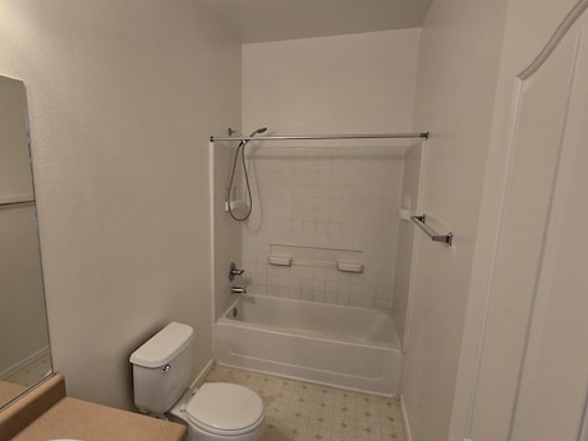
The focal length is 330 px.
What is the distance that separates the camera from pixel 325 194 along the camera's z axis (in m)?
2.98

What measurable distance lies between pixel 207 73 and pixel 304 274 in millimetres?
1856

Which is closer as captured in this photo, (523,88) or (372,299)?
(523,88)

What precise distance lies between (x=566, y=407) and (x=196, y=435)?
1.54m

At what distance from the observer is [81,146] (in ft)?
3.88

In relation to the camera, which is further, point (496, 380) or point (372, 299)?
point (372, 299)

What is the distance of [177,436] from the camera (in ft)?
3.11

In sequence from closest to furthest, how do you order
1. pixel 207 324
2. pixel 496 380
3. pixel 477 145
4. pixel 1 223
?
pixel 496 380 < pixel 1 223 < pixel 477 145 < pixel 207 324

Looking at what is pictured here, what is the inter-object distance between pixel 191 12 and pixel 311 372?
8.40ft

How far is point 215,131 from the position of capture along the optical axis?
2403mm

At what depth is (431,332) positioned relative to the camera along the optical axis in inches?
65.3

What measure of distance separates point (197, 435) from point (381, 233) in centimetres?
208

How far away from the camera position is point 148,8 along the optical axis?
1.58 metres

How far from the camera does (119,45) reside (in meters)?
1.38

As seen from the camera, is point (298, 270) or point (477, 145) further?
point (298, 270)

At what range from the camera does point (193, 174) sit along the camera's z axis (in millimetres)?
2100

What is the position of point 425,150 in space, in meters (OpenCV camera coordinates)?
(0.77, -0.42, 2.15)

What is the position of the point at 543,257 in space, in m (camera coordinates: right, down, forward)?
(0.38, 0.06, 0.57)

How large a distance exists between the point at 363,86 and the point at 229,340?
230 centimetres

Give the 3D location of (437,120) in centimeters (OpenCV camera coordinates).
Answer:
(75, -53, 191)

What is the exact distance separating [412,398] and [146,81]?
2284mm

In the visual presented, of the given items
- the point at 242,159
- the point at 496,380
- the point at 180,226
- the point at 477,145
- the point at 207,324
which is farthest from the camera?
the point at 242,159

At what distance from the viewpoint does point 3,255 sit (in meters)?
0.91
